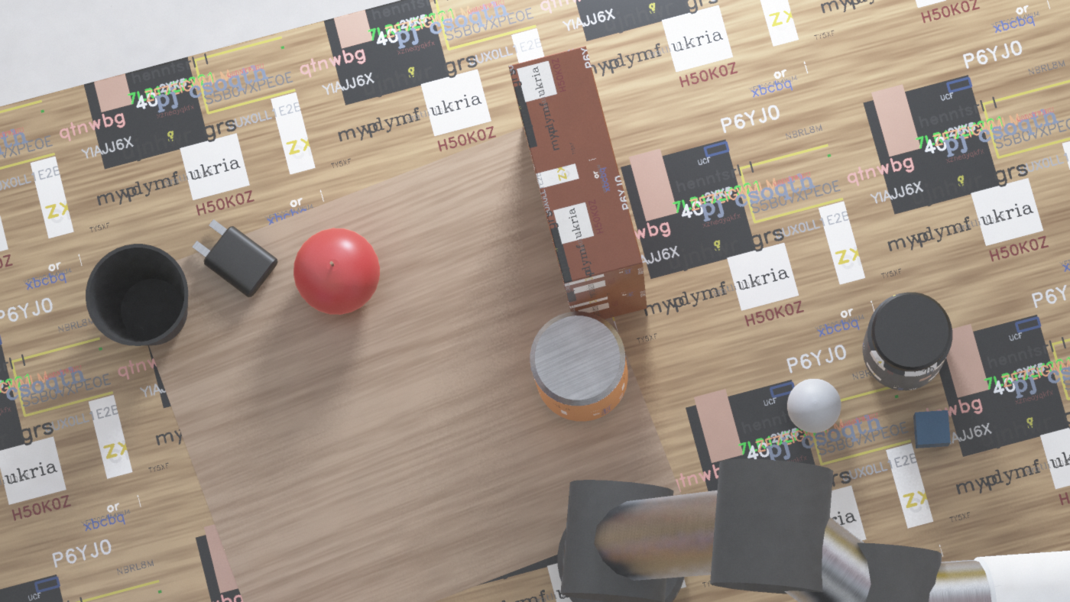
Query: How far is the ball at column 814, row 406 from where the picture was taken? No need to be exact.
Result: approx. 2.9 m
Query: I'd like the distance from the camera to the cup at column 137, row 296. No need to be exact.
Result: approx. 2.9 m
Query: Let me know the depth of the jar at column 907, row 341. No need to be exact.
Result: approx. 2.8 m
